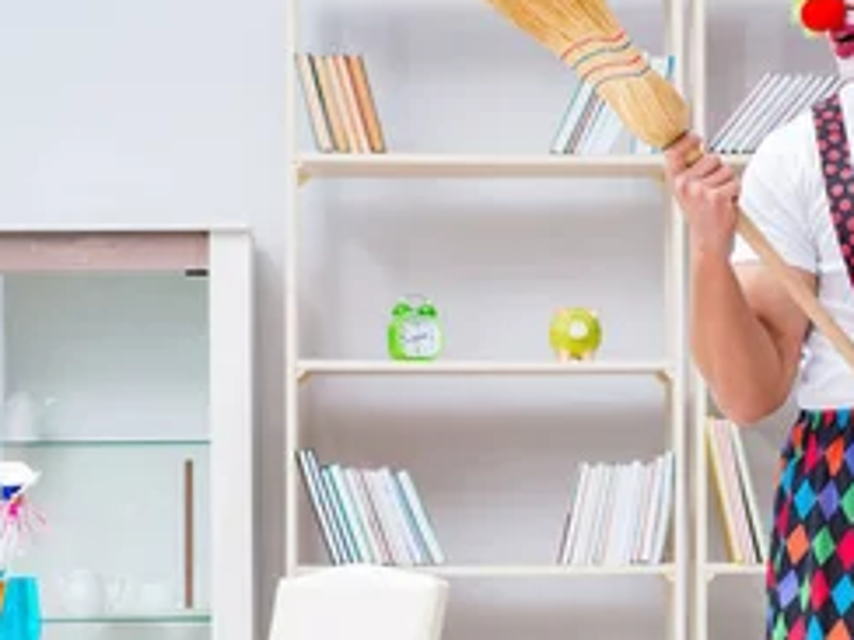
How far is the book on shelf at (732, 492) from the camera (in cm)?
464.8
